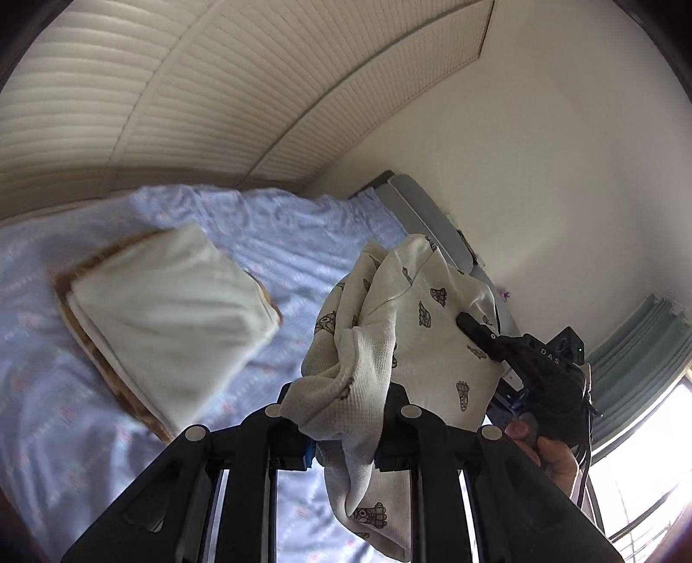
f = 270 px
Q1. I'd like the distance from the camera to the surface at x=443, y=226.
A. 0.9 m
B. 1.8 m
C. 0.2 m
D. 0.4 m
A1. B.

Q2. The surface at x=276, y=134 vs the surface at x=273, y=173: is the first one farther from the camera?
A. No
B. Yes
A2. A.

Q3. Which is more close to camera, the surface at x=446, y=129 or the surface at x=289, y=371?
A. the surface at x=446, y=129
B. the surface at x=289, y=371
A3. B.

Q4. Report the depth value at the surface at x=538, y=195.
A. 0.5 m
B. 1.7 m
C. 0.9 m
A4. B.

Q5. Along the viewing direction, how far away is the surface at x=386, y=165?
A. 6.8 m
B. 2.0 m
C. 3.7 m
D. 12.6 m
A5. B.

Q6. From the surface at x=538, y=195, how far is the surface at x=289, y=371?
A. 2.4 m
B. 1.5 m
C. 1.0 m
A6. A.

